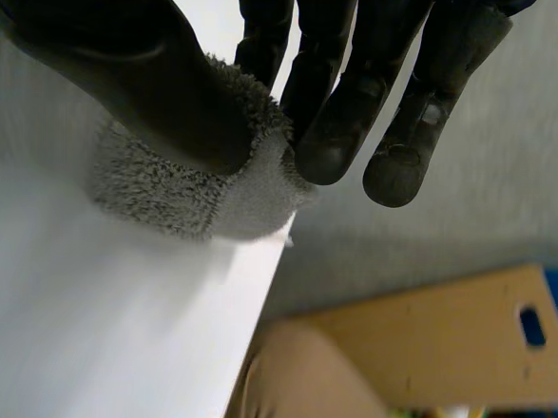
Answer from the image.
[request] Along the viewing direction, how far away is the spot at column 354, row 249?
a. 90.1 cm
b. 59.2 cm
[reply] a.
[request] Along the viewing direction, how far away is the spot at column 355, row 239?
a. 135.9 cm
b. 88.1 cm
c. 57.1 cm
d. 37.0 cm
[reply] b.
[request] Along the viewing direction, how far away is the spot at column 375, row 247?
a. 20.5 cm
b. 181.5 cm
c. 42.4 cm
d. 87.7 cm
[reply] d.
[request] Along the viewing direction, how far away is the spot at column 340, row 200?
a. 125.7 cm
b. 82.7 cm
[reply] b.
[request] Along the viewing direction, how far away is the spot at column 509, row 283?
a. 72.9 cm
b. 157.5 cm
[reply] a.
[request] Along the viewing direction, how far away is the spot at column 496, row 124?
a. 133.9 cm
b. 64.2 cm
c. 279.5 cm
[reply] b.
